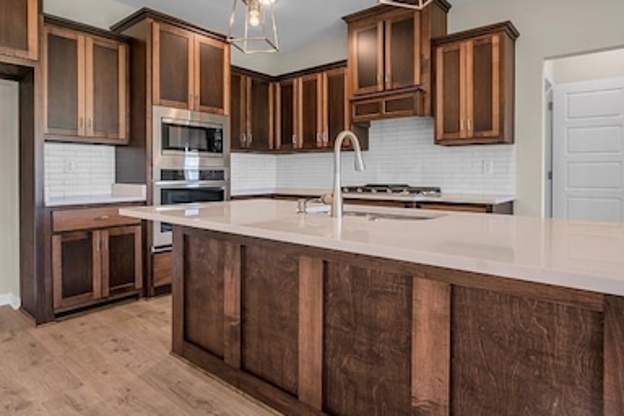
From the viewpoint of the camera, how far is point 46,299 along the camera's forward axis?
322 cm

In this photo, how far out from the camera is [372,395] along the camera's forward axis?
1.56 m

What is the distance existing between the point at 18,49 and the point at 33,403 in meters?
2.40

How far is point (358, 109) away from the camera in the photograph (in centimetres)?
417

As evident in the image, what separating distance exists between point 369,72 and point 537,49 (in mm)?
1545

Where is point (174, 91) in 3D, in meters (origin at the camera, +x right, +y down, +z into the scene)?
(-1.26, -1.10, 3.81)

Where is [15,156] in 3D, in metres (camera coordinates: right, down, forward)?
(-2.48, -0.45, 3.58)

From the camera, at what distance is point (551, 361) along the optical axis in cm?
110

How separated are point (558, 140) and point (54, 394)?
4810 mm

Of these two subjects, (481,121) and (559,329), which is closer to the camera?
(559,329)

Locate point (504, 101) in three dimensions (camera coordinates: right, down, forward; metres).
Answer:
(1.69, -0.93, 3.36)

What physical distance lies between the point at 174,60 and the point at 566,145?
162 inches

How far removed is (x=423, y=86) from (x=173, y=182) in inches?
98.5

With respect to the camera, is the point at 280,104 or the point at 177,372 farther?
the point at 280,104

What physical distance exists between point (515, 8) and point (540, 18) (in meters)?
0.25

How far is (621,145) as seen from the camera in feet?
12.5

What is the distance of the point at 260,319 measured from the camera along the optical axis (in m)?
2.00

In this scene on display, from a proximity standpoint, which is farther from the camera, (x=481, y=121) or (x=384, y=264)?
(x=481, y=121)

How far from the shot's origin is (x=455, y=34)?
3.51 metres

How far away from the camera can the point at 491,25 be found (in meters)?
3.35

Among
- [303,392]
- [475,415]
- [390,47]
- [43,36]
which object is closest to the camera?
[475,415]

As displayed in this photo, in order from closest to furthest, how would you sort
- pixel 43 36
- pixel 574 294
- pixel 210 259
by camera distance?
1. pixel 574 294
2. pixel 210 259
3. pixel 43 36

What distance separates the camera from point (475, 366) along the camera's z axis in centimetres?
126
